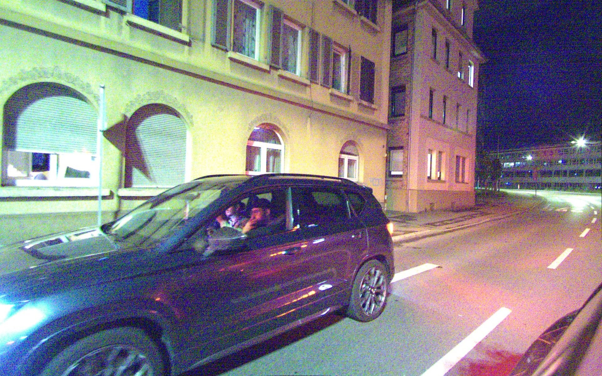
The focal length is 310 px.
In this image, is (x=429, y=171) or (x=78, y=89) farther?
(x=429, y=171)

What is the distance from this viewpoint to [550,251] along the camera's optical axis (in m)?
7.30

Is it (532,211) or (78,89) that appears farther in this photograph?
(532,211)

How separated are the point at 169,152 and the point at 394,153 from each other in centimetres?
1253

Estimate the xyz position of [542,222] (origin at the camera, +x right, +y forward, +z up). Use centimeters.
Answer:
(1026, 1301, -154)

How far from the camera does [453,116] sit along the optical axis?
60.6 ft

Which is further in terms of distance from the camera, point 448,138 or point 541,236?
point 448,138

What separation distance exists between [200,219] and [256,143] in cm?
549

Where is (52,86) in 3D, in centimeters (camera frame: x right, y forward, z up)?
(-447, 568, 171)

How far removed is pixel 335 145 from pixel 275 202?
816 cm

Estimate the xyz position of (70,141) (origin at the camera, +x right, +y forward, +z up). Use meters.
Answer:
(-4.27, 5.86, 0.78)

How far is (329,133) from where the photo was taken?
10.8 metres

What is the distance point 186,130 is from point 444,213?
1260 centimetres

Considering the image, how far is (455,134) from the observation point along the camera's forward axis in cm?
1878

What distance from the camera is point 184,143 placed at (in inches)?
292

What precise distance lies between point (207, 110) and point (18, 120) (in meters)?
3.51

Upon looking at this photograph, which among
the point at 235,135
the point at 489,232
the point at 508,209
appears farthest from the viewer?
the point at 508,209

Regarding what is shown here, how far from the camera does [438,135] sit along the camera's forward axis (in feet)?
55.7

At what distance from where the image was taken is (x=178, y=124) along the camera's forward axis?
7310 mm

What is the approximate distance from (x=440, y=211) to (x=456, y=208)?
8.93 feet

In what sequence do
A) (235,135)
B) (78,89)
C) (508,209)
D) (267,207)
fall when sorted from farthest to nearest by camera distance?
(508,209), (235,135), (78,89), (267,207)

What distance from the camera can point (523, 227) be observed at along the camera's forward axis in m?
11.4

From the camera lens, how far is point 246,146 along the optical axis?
839 centimetres
